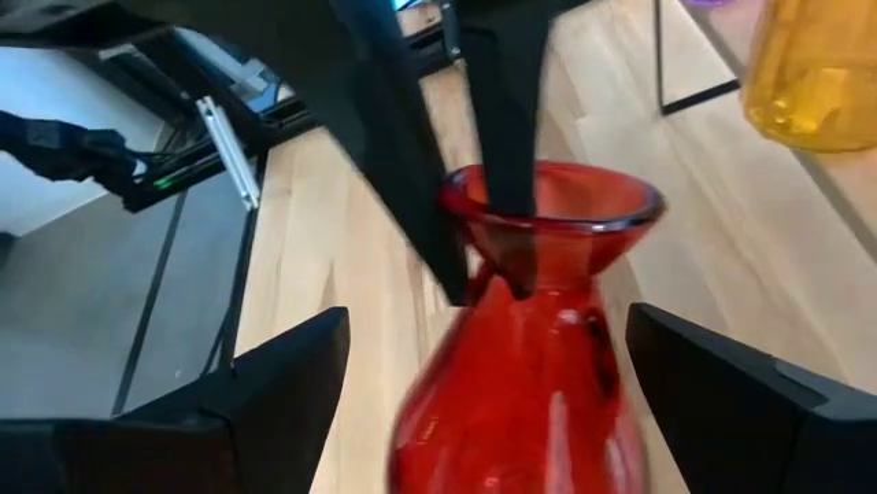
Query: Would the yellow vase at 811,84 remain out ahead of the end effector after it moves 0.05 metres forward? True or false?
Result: True
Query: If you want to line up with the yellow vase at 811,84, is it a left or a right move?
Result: right
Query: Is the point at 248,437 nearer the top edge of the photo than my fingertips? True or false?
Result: False
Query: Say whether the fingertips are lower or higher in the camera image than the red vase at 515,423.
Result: Higher
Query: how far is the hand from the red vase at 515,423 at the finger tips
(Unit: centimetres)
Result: 2.4
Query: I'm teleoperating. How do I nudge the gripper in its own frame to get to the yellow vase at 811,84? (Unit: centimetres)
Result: right 11.9, then up 5.5, then forward 7.2
